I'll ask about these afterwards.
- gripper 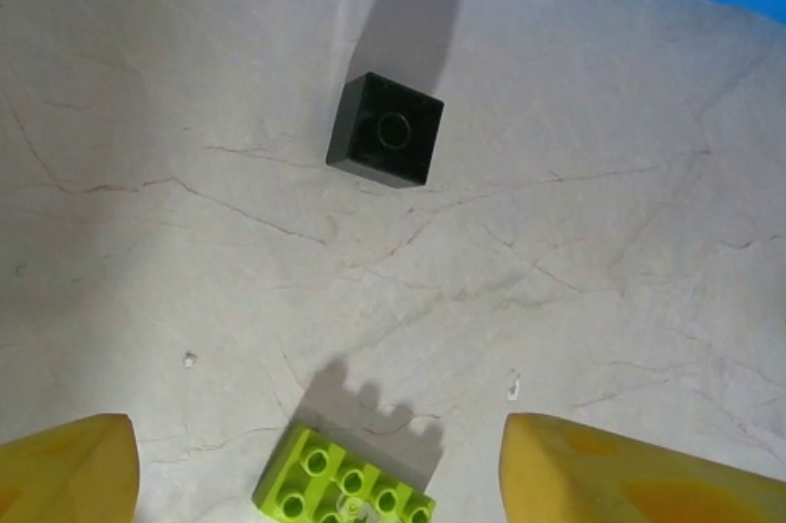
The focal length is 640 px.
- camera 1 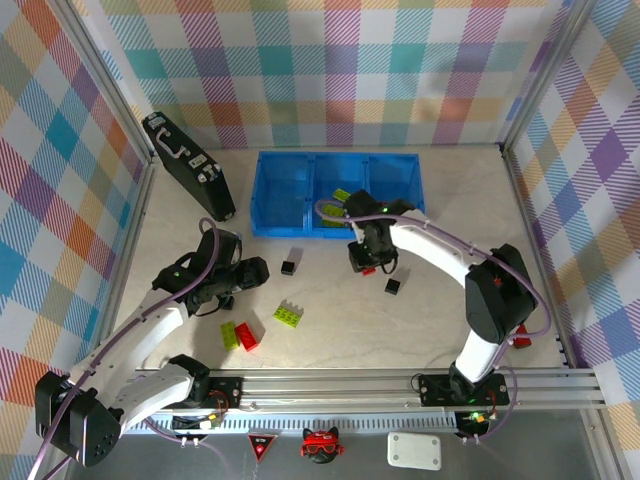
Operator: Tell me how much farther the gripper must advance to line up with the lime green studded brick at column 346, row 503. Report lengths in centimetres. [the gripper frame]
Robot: around 8.5cm
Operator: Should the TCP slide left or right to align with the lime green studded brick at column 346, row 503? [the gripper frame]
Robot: right
